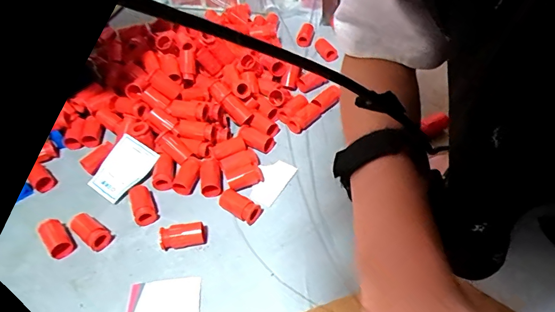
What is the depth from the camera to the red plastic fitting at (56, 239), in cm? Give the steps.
Edges: (45, 220), (66, 256)
Physical size across the view ≈ 4.6 cm
Size in pixels = √((66 − 45)² + (256 − 220)²) = 42 px
Focal length ≈ 410 px
Distance = focal length × physical size / size in pixels = 410 × 4.6 / 42 = 44.9 cm
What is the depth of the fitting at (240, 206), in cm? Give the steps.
Edges: (220, 194), (258, 218)
Physical size across the view ≈ 5.1 cm
Size in pixels = √((258 − 220)² + (218 − 194)²) = 45 px
Distance = focal length × physical size / size in pixels = 410 × 5.1 / 45 = 46.5 cm
